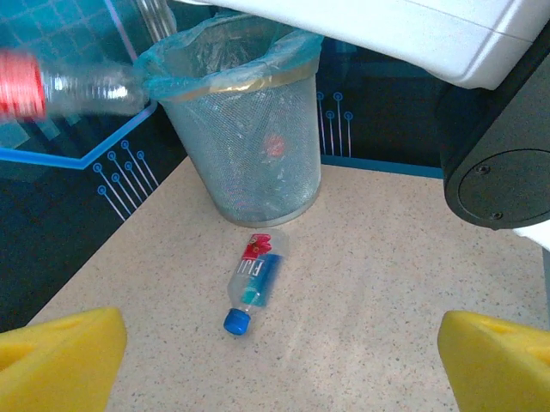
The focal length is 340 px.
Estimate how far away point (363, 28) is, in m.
0.154
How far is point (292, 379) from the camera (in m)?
0.403
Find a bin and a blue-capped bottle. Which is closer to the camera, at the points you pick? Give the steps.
Bin: pixel (232, 79), depth ≈ 38.5 cm
Blue-capped bottle: pixel (254, 275), depth ≈ 45.7 cm
Compare the depths: 38.5 < 45.7
Closer: bin
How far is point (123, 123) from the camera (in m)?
0.641
